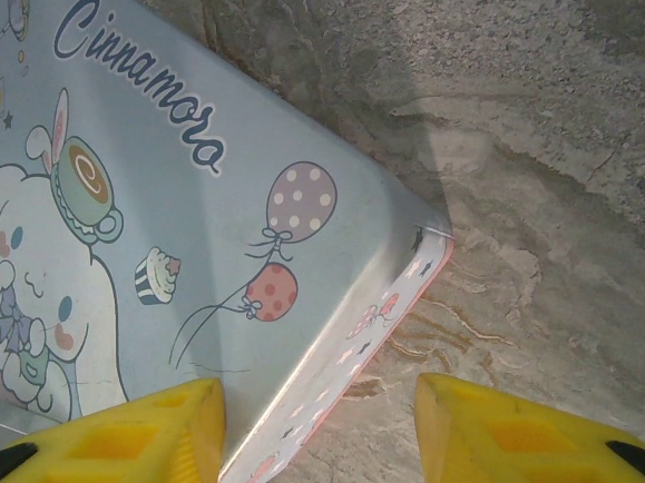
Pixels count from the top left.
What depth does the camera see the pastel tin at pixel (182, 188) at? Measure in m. 0.105 m
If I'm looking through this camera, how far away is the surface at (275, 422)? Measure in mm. 99 mm
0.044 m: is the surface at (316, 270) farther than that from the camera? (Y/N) Y
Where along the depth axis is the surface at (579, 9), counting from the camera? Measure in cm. 13.3 cm
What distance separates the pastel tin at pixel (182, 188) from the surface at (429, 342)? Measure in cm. 9.6 cm
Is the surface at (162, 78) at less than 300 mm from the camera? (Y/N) Y
